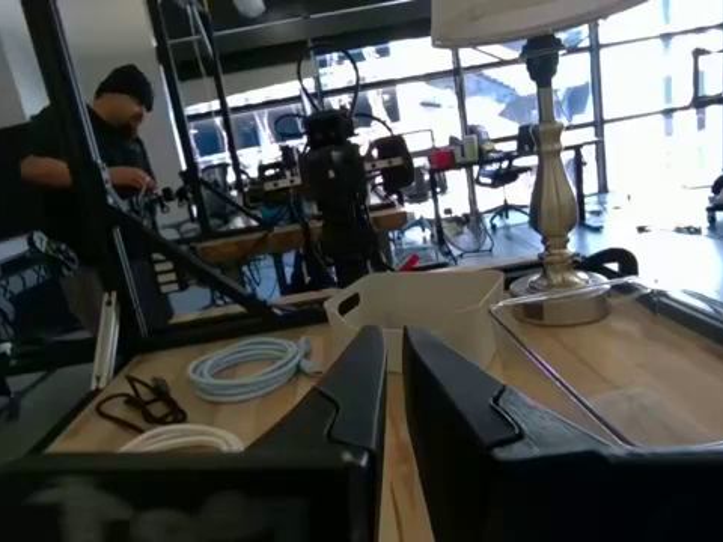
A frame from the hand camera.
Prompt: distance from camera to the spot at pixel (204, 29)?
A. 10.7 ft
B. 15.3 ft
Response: A

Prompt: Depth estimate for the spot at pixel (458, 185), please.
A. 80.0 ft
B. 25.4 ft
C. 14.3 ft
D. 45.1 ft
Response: C

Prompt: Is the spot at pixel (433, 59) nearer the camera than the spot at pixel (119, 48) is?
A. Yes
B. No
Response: B

